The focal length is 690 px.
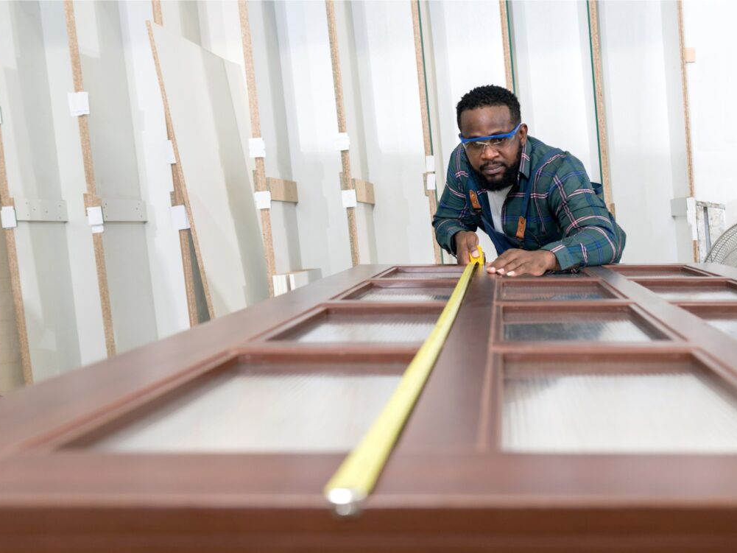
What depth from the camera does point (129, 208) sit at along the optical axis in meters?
3.75

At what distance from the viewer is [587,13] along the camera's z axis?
360 cm

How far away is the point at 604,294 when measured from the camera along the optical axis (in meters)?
1.34

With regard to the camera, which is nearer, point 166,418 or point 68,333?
point 166,418

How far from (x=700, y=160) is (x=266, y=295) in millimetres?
2728

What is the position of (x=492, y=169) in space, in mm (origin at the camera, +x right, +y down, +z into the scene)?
(430, -371, 2396)

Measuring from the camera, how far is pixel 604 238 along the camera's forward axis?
1.98 m

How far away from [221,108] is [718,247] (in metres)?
2.50

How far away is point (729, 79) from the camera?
4.03m

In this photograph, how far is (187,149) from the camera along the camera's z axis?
3183 millimetres

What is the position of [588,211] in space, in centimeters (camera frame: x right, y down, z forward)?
(71, -21, 222)

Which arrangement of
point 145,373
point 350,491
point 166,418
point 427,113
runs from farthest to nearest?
point 427,113 > point 145,373 > point 166,418 > point 350,491

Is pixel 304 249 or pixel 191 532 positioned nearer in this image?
pixel 191 532

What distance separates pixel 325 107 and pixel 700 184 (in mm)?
2303

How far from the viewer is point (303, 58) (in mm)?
3942

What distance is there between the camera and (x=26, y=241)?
3.58 m

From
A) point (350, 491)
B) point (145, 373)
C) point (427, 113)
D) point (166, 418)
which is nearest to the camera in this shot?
point (350, 491)

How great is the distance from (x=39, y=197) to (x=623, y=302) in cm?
340

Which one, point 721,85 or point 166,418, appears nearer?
point 166,418

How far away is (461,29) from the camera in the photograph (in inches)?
152

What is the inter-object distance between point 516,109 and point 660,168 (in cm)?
168

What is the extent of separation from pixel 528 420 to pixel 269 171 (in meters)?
3.03

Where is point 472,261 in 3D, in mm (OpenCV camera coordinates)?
(314, -45, 2085)
